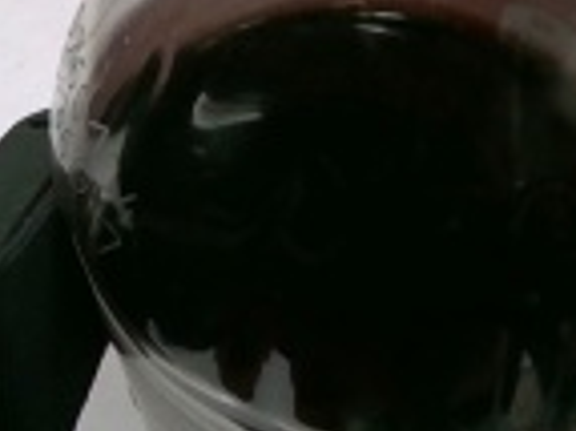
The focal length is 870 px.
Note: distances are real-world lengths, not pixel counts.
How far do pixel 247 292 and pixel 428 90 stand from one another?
2.2cm

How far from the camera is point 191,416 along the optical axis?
3.27 inches

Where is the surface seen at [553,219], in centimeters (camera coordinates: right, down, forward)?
(2.1, 0.0, 6.8)

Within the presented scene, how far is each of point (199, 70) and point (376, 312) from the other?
24 millimetres

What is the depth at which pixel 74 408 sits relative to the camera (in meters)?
0.093

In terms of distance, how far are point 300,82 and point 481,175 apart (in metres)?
0.016

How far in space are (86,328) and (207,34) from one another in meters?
0.039

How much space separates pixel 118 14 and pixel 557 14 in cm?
3.8

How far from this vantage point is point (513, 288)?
0.069 m

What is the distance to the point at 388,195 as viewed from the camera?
0.221 ft

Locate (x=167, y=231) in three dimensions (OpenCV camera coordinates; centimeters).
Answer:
(-1.0, 0.1, 7.4)

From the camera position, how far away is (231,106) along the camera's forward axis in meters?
0.069

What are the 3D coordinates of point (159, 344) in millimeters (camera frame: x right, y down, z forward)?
(-11, 11, 79)

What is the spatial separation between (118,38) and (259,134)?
17 millimetres

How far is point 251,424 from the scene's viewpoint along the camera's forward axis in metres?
0.078

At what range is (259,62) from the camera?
68 mm

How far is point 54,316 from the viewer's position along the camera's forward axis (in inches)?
3.42

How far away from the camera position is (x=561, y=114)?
0.215ft
